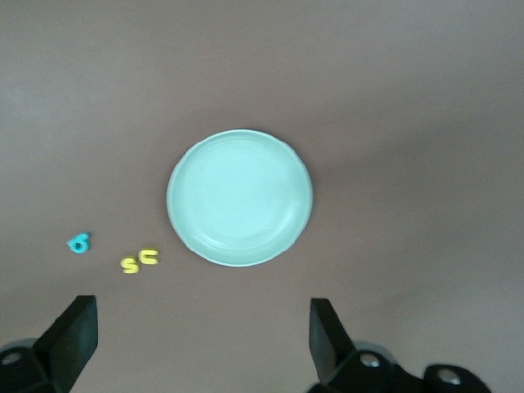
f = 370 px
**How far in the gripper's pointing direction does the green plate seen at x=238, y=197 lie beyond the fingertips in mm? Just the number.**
372

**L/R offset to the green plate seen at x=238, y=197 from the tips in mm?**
25 right

